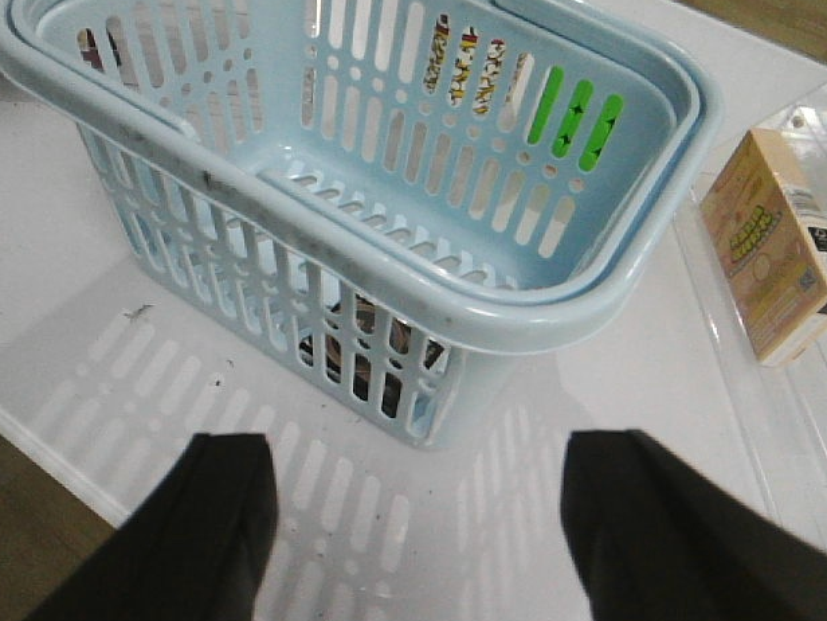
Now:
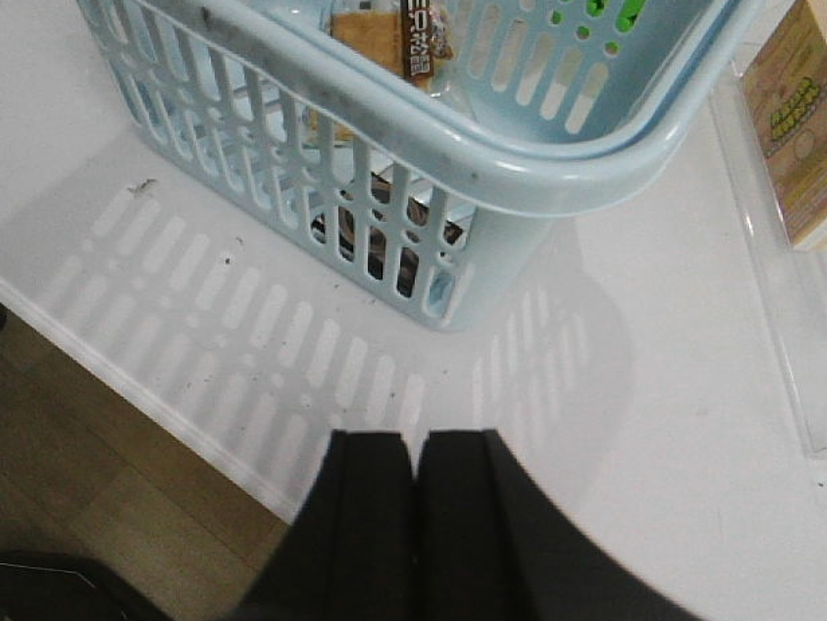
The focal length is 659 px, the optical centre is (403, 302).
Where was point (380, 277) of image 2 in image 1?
[365, 398]
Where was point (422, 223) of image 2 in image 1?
[404, 351]
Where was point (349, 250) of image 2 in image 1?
[336, 371]
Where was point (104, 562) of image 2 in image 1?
out of view
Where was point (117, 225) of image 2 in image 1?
[112, 349]
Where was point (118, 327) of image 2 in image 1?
[108, 451]
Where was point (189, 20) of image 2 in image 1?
[192, 181]
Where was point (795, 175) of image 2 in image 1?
[756, 294]
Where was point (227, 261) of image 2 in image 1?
[217, 383]
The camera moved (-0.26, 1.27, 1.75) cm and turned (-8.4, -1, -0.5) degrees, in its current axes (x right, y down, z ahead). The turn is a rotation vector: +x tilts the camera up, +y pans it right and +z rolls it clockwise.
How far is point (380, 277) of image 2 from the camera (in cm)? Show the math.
Match in image 1: (365, 398)
Lens distortion: small
Corrected for the turn = (365, 398) rotated by (8.4, 1, 0.5) degrees = (376, 300)
Disparity in y = 300 - 277 = 23 px
Pixels from centre = 300 - 302 = -2 px
Depth = (focal length * move down - pixels from centre * move ahead) / disparity = (659 * 1.27 - (-2) * 1.75) / 23 = (836.93 - (-3.5)) / 23 = 840.43 / 23 = 36.5 cm
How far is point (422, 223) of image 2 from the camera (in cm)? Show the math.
Match in image 1: (404, 351)
Lens distortion: small
Corrected for the turn = (404, 351) rotated by (8.4, 1, 0.5) degrees = (416, 254)
Disparity in y = 254 - 223 = 31 px
Pixels from centre = 254 - 302 = -48 px
Depth = (focal length * move down - pixels from centre * move ahead) / disparity = (659 * 1.27 - (-48) * 1.75) / 31 = (836.93 - (-84)) / 31 = 920.93 / 31 = 29.7 cm
